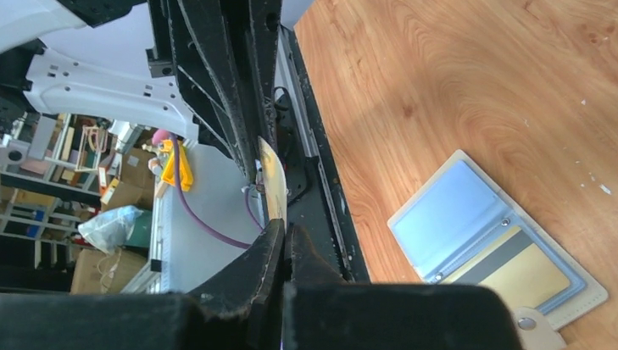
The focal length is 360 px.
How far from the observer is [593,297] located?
0.776ft

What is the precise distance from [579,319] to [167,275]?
29.35 inches

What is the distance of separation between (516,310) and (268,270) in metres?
0.246

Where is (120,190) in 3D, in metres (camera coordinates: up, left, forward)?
(-0.115, 1.420, 2.698)

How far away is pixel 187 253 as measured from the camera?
2.436 feet

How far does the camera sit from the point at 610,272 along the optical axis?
0.775 feet

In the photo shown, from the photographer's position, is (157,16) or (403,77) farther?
(403,77)

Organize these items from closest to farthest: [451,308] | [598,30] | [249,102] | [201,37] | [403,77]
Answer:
[451,308], [201,37], [249,102], [598,30], [403,77]

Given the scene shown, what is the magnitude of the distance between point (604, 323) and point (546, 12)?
0.254m

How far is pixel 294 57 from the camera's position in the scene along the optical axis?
2.110 feet

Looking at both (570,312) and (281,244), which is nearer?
(281,244)

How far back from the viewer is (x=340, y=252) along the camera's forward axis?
427mm

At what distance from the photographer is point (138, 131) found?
136.6 centimetres

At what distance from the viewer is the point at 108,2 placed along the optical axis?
0.263 metres

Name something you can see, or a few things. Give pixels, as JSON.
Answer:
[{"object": "card", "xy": [273, 182]}]

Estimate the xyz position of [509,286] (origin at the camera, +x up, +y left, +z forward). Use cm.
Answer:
(-8.3, -14.9, 27.0)

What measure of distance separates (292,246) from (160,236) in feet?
2.863

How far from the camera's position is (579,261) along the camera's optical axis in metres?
0.251
